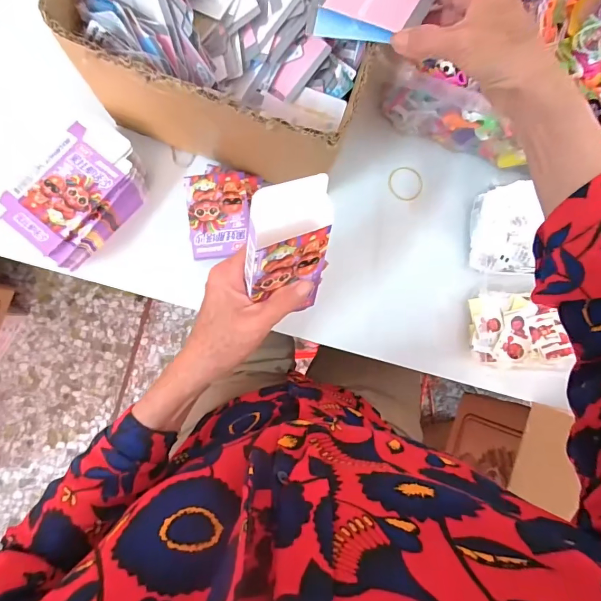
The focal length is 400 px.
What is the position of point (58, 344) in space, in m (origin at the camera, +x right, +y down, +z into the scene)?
(-0.640, 0.117, 1.055)

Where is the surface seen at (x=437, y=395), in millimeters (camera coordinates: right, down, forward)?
(418, 290, 1205)

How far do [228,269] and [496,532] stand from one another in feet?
0.787

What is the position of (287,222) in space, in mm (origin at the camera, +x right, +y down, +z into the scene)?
(-9, -54, 276)

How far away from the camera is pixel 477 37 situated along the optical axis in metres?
0.281

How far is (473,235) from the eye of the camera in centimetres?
49.7

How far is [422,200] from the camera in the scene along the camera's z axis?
0.509 meters

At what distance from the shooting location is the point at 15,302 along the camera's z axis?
104.4cm

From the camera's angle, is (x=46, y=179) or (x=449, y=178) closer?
(x=46, y=179)

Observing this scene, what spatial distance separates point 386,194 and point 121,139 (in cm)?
31.1

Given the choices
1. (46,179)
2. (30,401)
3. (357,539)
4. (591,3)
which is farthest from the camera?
(30,401)

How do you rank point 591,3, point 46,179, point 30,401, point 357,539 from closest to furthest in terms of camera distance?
point 357,539
point 46,179
point 591,3
point 30,401

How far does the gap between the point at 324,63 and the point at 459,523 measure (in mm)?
415

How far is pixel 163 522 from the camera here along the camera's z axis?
240 millimetres

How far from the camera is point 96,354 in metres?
1.066

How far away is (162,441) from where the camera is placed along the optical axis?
0.323m

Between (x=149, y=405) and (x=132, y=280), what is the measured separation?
238 mm

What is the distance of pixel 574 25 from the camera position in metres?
0.451

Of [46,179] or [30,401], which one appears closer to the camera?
[46,179]

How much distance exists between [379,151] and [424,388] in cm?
87.0

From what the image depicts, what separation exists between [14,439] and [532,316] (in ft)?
3.952

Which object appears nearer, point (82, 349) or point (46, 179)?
point (46, 179)

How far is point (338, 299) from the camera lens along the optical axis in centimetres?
50.3
